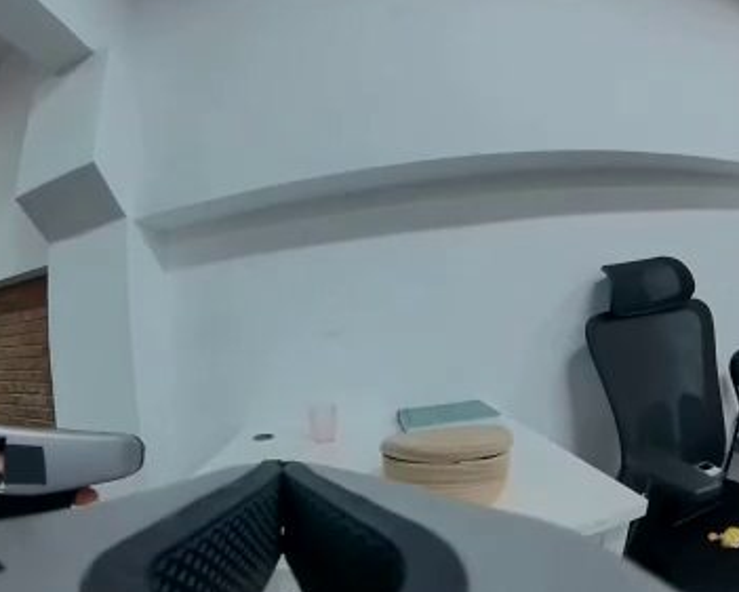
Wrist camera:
What's the range from the camera to the box located at [447, 456]? -> Approx. 45.5 cm.
The surface at [462, 114] closer than 70 cm to the lens? Answer yes or no. -> No.
how far away is the surface at [521, 253] from the camera in this shot -> Approx. 103.6 cm.
From the viewpoint of this shot, is the surface at [108, 230] under 40 cm away? Answer yes or no. -> No.
Camera-to-surface at [443, 352] range? -> Approx. 99.2 cm.
Tell me how far it is between the surface at [108, 230] and the box located at [447, 456]. -> Approx. 111.5 cm.
Estimate the distance from the camera to the surface at [167, 251]. -> Approx. 97.7 cm.
From the camera, how far is the surface at [312, 380]? -> Approx. 96.3 cm.
